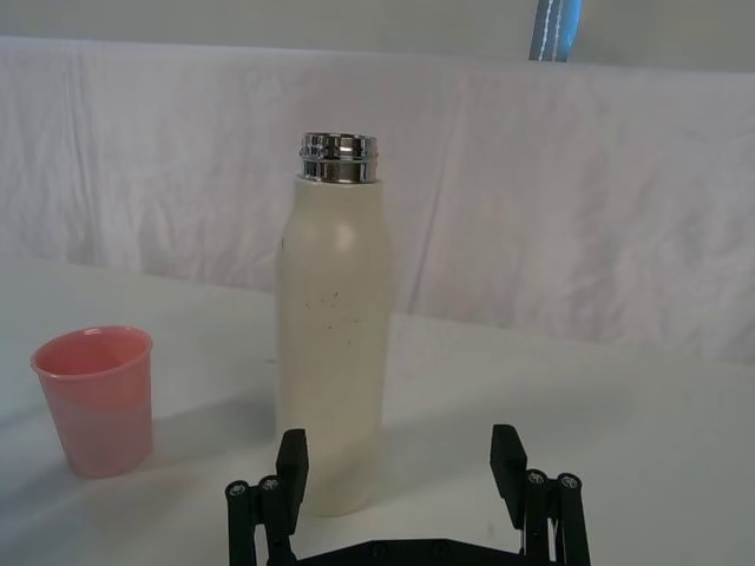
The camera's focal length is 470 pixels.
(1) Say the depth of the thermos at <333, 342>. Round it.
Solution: 25 cm
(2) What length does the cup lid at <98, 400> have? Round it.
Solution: 10 cm
